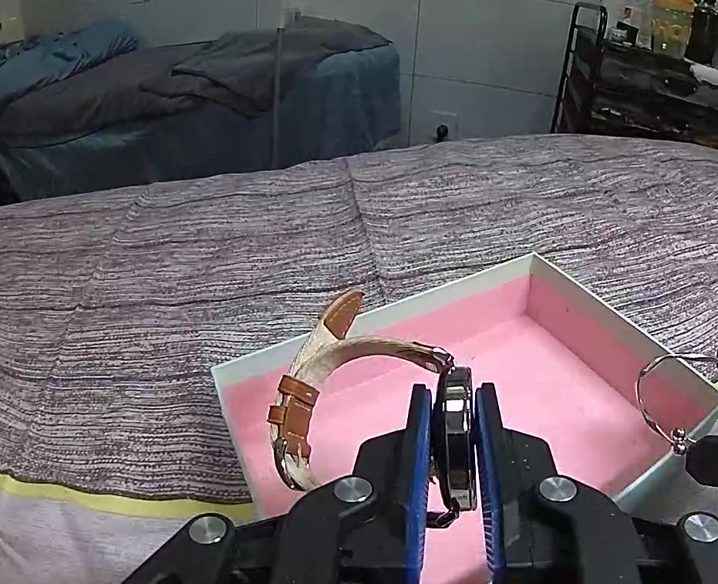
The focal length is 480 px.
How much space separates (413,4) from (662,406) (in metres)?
1.407

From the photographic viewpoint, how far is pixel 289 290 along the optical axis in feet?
1.114

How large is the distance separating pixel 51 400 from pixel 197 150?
0.780 meters

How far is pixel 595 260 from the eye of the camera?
334mm

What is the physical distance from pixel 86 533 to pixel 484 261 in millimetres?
319

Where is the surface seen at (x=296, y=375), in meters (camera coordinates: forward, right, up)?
(0.135, -0.018, -0.024)

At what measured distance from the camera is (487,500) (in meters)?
0.080

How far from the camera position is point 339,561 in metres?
0.067

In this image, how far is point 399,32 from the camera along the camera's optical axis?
1.319 meters

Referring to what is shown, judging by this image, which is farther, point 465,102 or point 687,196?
point 465,102

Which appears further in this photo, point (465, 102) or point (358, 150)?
point (465, 102)

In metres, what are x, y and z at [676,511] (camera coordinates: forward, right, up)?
(0.169, 0.144, -0.107)

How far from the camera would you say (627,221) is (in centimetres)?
36.3

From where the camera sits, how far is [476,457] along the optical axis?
105 mm

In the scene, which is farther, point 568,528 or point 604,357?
point 604,357

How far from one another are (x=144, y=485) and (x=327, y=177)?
1.190 ft

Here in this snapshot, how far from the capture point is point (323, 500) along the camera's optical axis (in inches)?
3.16

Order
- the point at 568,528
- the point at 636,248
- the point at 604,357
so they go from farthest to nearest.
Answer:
the point at 636,248 > the point at 604,357 > the point at 568,528

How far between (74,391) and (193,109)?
763 millimetres

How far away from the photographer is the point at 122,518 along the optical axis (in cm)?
19.5

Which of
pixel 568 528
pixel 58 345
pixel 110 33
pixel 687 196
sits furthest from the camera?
pixel 110 33

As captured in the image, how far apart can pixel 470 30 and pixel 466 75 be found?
0.147 metres

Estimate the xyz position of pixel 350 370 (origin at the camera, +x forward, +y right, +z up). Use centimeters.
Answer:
(26.0, -0.5, -4.3)
